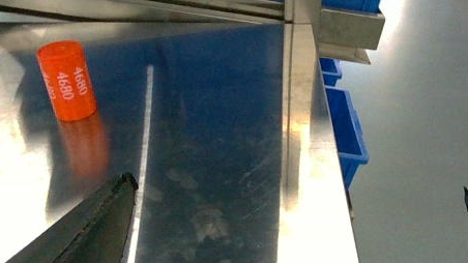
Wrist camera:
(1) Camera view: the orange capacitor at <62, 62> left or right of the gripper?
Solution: left
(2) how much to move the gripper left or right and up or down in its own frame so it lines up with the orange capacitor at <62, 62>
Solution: Left 22.8 cm, then down 12.8 cm.
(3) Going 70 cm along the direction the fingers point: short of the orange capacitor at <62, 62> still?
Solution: No.
